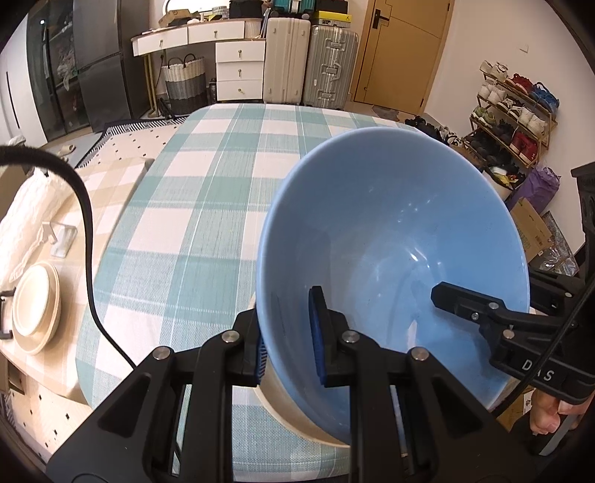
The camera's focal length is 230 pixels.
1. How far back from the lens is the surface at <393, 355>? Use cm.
Roughly 6.8 centimetres from the viewpoint.
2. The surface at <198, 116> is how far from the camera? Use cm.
Maybe 51.4 centimetres.
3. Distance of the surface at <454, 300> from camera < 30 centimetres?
Yep.
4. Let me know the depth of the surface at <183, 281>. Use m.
0.239 metres or so.
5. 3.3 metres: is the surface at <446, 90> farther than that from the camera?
Nope.
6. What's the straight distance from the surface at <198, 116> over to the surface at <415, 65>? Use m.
It's about 2.468 metres.
